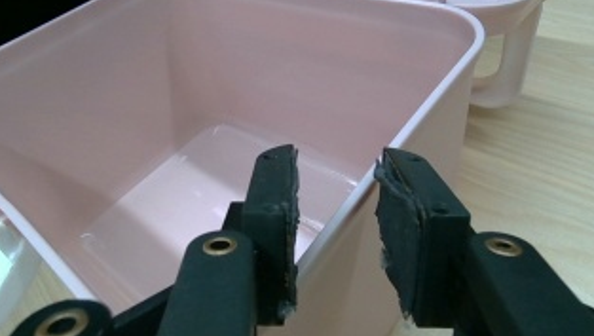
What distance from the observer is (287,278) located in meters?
0.074

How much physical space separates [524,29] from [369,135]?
11.4cm

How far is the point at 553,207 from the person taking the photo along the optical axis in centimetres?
23.3

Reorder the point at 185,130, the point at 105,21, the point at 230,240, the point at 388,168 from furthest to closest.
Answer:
the point at 185,130
the point at 105,21
the point at 388,168
the point at 230,240

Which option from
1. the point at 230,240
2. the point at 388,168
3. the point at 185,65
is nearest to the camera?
the point at 230,240

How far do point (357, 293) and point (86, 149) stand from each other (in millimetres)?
216

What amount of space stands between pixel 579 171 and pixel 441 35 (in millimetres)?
148

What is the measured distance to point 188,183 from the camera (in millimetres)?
299

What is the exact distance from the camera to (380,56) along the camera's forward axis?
200 mm

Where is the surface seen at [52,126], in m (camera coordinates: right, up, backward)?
(-0.144, 0.025, -0.244)

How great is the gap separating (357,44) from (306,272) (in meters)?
0.151

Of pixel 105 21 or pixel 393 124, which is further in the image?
pixel 105 21

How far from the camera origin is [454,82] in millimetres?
125

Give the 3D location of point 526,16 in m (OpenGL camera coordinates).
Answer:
(0.126, 0.084, -0.221)

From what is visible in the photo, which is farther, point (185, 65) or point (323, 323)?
point (185, 65)

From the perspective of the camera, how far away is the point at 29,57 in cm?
22.2

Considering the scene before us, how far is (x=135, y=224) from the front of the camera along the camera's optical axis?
28.2 centimetres

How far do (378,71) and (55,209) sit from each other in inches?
8.52

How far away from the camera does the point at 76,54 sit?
23.9cm

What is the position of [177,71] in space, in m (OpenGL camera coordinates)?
(-0.085, 0.069, -0.294)

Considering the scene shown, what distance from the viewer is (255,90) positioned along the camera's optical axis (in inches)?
11.26

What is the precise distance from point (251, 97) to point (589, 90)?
245mm

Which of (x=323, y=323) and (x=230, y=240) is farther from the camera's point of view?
(x=323, y=323)
